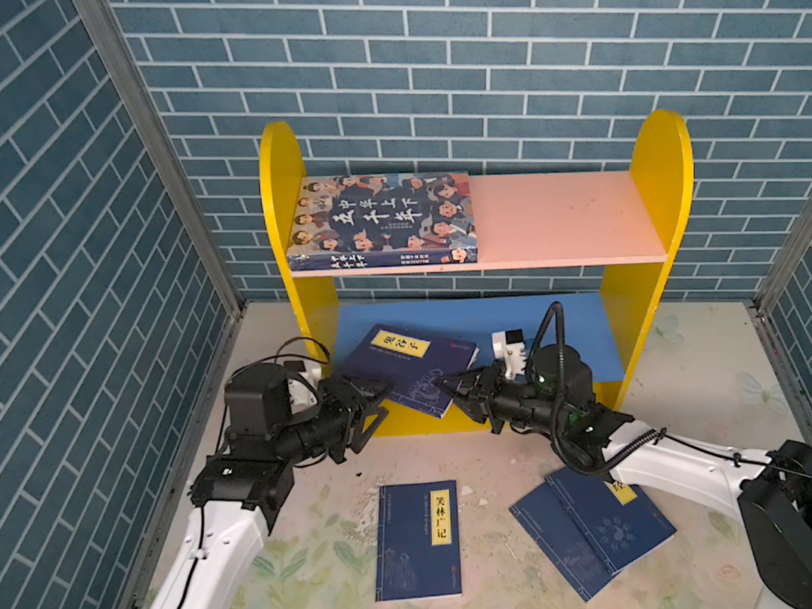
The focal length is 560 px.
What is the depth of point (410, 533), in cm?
89.9
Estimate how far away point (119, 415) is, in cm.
88.2
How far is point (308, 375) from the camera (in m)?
0.748
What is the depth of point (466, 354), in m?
0.827
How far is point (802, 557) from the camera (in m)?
0.474
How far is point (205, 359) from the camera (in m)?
1.179
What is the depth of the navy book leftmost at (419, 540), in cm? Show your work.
Actual size ≈ 19.5 cm
Edge pixels: (419, 480), (419, 600)
Size in the image = 600 − 480 = 120 px
Distance from the camera = focal length × actual size ÷ size in the image = 560 × 19.5 ÷ 120 = 91.0 cm
